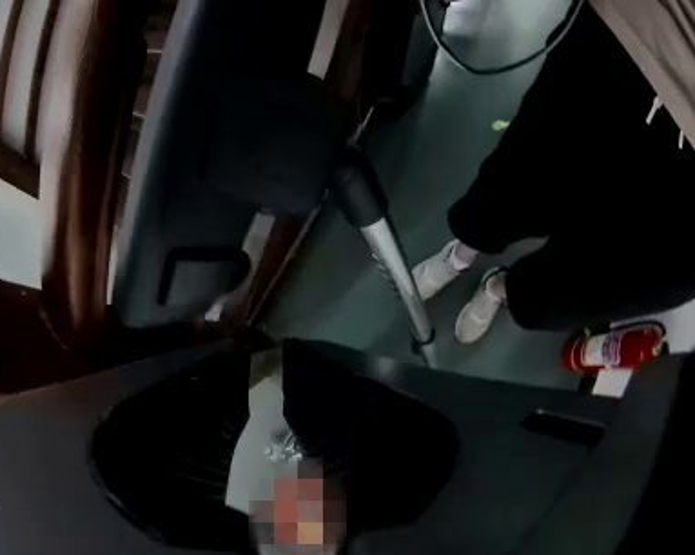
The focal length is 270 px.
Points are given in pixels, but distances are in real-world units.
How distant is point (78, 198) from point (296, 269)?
102.3cm

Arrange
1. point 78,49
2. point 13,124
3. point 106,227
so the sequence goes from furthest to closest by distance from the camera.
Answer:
point 13,124, point 106,227, point 78,49

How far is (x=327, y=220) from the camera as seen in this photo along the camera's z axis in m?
1.16

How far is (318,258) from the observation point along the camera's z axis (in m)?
1.15

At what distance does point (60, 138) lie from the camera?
0.300ft

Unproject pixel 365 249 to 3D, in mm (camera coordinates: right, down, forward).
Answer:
(76, -113, 1158)

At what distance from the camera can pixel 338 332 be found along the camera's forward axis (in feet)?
3.67

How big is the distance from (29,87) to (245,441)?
6.113 feet

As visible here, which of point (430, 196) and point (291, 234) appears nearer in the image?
point (291, 234)

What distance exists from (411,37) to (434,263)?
34.78 inches

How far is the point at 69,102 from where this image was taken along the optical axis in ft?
0.27

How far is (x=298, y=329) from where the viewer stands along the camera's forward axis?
1.11 m

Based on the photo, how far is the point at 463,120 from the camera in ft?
4.14

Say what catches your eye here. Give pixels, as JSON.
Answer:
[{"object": "red fire extinguisher", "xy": [606, 347]}, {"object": "silver wand", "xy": [398, 274]}]

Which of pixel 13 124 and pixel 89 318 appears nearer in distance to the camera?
pixel 89 318

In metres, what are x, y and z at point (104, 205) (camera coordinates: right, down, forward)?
(-0.160, -0.041, 0.132)

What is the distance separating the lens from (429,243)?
1.19m

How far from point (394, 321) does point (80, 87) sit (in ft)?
3.69
